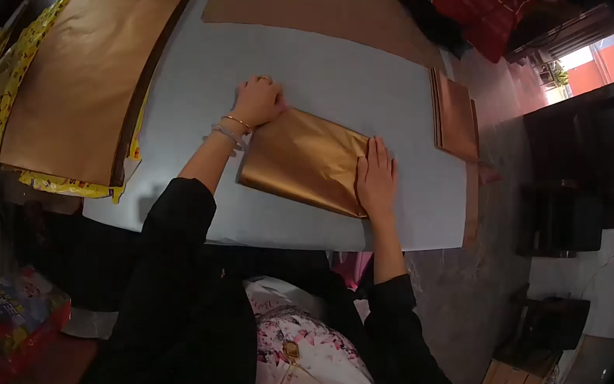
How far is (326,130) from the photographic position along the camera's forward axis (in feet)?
1.50

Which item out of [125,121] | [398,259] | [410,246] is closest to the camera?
[125,121]

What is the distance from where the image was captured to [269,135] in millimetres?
414

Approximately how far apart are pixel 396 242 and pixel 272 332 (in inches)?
11.46

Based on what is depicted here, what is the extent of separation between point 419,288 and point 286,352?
107.1 centimetres

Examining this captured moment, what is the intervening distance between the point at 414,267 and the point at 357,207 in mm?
846

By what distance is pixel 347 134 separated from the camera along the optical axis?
472mm

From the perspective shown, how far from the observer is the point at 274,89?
40.2 cm

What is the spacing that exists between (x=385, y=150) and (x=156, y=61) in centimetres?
51.4

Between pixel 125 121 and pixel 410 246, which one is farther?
pixel 410 246

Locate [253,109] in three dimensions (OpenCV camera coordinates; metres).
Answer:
(-0.086, -0.135, 0.370)

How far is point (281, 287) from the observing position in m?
0.48

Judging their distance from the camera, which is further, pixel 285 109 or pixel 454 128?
pixel 454 128

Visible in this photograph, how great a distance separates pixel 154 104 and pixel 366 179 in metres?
0.44

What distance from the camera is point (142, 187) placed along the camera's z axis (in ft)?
1.15

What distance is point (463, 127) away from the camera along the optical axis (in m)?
0.55

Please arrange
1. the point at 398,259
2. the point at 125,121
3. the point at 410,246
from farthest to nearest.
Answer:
the point at 410,246 > the point at 398,259 > the point at 125,121

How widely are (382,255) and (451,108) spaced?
1.475 feet

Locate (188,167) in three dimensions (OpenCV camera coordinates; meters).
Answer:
(-0.165, -0.035, 0.305)

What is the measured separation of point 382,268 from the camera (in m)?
0.43

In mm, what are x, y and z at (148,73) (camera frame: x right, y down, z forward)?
(-311, -238, 356)

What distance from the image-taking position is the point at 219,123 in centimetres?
33.1
